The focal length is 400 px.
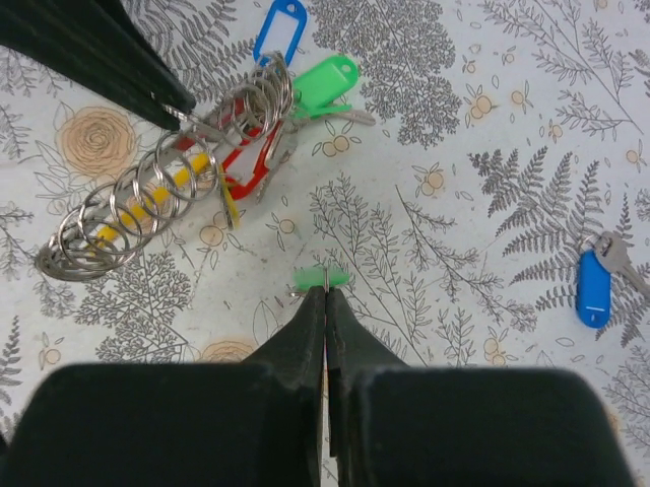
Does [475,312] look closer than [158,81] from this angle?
No

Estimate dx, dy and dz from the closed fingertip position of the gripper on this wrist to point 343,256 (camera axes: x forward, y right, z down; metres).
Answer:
(0.080, 0.009, -0.014)

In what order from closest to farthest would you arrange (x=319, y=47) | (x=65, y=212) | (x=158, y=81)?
(x=158, y=81) → (x=65, y=212) → (x=319, y=47)

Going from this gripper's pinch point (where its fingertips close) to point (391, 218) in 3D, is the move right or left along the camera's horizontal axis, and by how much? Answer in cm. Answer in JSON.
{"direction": "right", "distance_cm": 3.8}

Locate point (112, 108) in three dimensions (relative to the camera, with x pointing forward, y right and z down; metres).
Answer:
(0.217, -0.119, -0.077)

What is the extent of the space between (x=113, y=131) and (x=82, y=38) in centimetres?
13.8

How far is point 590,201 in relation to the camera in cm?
25.3

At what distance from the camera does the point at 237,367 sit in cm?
3.4

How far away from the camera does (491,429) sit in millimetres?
31

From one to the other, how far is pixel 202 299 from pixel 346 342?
14.4 cm

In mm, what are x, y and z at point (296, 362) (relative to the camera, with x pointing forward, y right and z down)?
(80, -7, 23)

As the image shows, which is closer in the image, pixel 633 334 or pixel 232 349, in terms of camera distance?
pixel 232 349

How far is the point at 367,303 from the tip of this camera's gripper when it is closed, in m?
0.084

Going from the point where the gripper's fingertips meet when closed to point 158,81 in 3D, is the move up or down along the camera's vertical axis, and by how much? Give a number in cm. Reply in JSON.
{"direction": "up", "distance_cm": 6.4}

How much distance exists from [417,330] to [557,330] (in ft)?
0.295

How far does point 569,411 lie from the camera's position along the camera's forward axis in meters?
0.032

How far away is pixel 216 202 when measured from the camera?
0.221m

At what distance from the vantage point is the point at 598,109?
10.22 inches

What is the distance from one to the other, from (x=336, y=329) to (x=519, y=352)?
18.3 centimetres

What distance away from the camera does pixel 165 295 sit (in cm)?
21.4

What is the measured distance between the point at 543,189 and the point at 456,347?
0.115 metres

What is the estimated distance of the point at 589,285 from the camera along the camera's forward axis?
244mm

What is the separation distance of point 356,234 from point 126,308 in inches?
5.20

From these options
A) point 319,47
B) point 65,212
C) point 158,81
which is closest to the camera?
point 158,81

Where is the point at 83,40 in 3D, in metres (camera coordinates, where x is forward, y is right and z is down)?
(0.093, -0.058, -0.050)

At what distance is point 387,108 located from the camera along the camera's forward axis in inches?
9.42

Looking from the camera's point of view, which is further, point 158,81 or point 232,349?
point 232,349
